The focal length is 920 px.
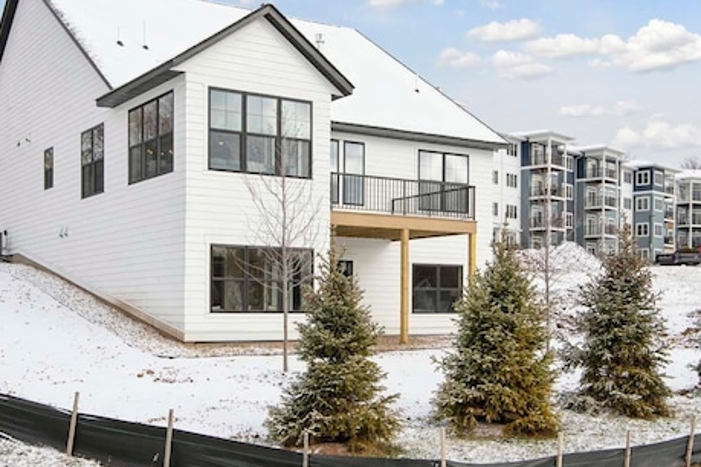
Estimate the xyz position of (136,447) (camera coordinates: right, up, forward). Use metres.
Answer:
(-2.77, -2.78, 11.87)

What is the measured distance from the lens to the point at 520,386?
47.4ft

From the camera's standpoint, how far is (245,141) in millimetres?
21291

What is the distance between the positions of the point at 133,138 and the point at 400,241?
7.88 m

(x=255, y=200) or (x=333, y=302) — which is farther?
(x=255, y=200)

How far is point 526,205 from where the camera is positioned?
2859 inches

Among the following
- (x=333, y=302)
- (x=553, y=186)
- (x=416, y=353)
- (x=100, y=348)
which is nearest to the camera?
(x=333, y=302)

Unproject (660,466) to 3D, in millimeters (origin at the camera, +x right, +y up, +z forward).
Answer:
(4399, -3306, 13330)

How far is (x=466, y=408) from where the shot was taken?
14.4m

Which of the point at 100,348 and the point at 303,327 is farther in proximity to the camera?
the point at 100,348

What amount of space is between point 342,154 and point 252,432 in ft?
41.2

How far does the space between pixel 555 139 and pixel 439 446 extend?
62.3 metres

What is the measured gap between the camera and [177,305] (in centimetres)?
2051

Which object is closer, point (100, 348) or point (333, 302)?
point (333, 302)

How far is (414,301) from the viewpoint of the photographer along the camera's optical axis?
2672cm

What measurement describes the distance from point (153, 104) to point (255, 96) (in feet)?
8.34

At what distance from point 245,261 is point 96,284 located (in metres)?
5.20

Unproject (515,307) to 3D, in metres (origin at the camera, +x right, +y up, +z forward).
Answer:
(2.62, -1.17, 14.75)

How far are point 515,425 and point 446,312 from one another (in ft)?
42.9

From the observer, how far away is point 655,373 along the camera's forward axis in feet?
54.7

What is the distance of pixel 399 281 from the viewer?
26.6 m

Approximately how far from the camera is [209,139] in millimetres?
20805

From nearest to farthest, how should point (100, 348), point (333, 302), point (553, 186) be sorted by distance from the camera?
point (333, 302) < point (100, 348) < point (553, 186)
